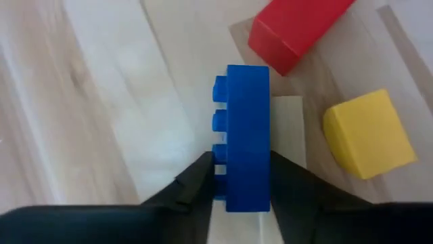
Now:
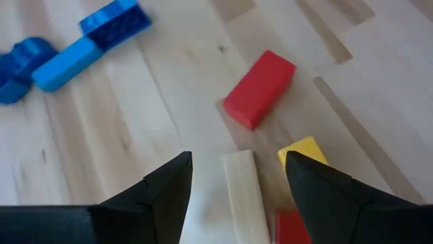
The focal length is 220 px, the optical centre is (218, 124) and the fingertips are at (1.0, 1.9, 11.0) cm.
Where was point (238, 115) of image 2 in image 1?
[273, 47]
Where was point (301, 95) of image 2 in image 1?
[358, 28]
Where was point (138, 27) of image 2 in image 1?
out of view
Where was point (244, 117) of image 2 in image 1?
[287, 50]
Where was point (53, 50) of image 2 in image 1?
out of view
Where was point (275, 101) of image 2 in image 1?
[325, 31]
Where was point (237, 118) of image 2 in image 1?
[264, 52]
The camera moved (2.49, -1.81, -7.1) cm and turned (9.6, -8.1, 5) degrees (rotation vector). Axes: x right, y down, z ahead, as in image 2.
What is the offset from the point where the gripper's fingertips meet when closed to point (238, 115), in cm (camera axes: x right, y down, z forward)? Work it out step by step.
In image 1: (273, 47)
Lens distortion: small
Corrected for the turn = (273, 47) rotated by (-9.6, 8.1, -5) degrees = (299, 78)
Disparity in x = 299 − 238 = 61 px
Pixels from centre = 299 − 218 = 81 px
Depth = (focal length × move right − pixels from centre × move ahead) ÷ disparity = (220 × 2.49 − 81 × (-7.1)) ÷ 61 = (547.8 − (-575.1)) ÷ 61 = 1122.9 ÷ 61 = 18.4 cm
Right of the camera = (x − centre x) × depth ÷ focal length = (238 − 218) × 18.4 ÷ 220 = 1.7 cm
Down from the camera = (y − centre y) × depth ÷ focal length = (115 − 124) × 18.4 ÷ 220 = -0.8 cm
Offset = (right, down, depth) − fingertips = (1.7, -0.8, 18.4) − (1.0, 1.9, 11.0) = (0.7, -2.7, 7.4) cm
Between the fingers? no
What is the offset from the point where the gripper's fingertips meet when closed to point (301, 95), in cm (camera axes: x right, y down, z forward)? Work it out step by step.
In image 1: (358, 28)
Lens distortion: small
Corrected for the turn = (358, 28) rotated by (-9.6, 8.1, -5) degrees = (387, 49)
Disparity in x = 387 − 301 = 86 px
Pixels from centre = 387 − 218 = 169 px
Depth = (focal length × move right − pixels from centre × move ahead) ÷ disparity = (220 × 2.49 − 169 × (-7.1)) ÷ 86 = (547.8 − (-1199.9)) ÷ 86 = 1747.7 ÷ 86 = 20.3 cm
Right of the camera = (x − centre x) × depth ÷ focal length = (301 − 218) × 20.3 ÷ 220 = 7.7 cm
Down from the camera = (y − centre y) × depth ÷ focal length = (95 − 124) × 20.3 ÷ 220 = -2.7 cm
Offset = (right, down, depth) − fingertips = (7.7, -2.7, 20.3) − (1.0, 1.9, 11.0) = (6.7, -4.6, 9.3) cm
Between the fingers? no
